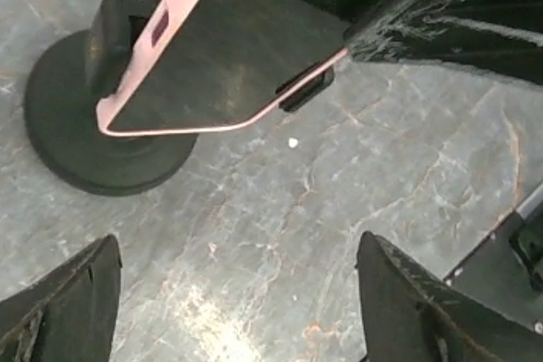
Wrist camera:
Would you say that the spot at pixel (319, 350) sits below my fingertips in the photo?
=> yes
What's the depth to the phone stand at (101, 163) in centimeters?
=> ~38 centimeters
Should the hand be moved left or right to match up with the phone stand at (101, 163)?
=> left
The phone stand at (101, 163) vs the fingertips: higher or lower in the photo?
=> higher
